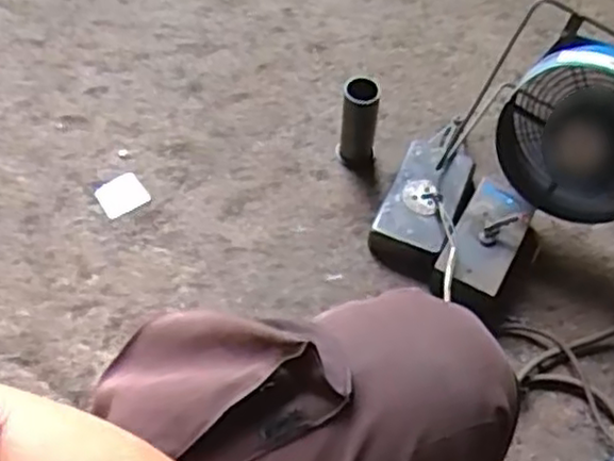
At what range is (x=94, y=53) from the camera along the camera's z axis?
110.4cm

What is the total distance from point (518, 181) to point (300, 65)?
390 mm

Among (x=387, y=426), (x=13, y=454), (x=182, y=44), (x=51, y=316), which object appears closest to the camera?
(x=13, y=454)

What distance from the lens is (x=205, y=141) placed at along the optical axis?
1.04 meters

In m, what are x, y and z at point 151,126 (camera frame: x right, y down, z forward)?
(-0.214, -0.145, 1.046)

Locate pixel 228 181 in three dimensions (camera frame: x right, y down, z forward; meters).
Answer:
(-0.104, -0.066, 0.999)

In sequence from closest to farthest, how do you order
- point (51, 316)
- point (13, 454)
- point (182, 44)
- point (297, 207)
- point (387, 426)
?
point (13, 454) → point (387, 426) → point (51, 316) → point (297, 207) → point (182, 44)

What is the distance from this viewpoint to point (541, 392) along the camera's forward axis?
0.85 metres

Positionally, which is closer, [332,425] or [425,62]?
[332,425]

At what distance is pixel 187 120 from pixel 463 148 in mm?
385

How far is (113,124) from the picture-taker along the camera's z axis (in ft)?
3.42

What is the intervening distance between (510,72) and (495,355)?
0.82 metres

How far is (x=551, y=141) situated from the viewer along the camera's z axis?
86.2cm

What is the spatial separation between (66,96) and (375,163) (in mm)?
443

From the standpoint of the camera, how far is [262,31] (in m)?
1.15

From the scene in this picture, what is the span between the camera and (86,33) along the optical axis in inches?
44.34

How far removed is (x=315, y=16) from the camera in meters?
1.16

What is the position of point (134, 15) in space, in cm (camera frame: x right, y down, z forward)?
(-25.9, -32.5, 113.8)

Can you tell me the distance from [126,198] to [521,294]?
515mm

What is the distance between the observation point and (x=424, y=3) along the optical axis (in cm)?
118.4

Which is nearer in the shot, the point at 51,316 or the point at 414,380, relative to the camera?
the point at 414,380

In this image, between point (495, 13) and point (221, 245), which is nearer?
point (221, 245)

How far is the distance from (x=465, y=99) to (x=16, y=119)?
2.081 ft
